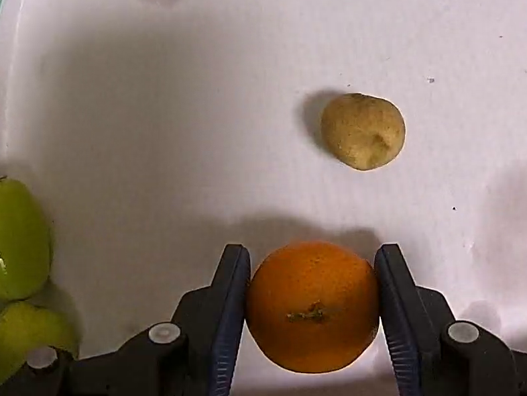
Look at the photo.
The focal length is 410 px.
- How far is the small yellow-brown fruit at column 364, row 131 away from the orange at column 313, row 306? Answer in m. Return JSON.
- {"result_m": 0.051}
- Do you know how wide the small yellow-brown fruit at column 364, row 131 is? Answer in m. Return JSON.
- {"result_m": 0.027}
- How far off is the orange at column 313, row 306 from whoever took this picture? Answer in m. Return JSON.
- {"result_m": 0.100}
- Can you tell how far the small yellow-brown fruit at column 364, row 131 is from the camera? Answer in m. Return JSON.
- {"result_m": 0.118}
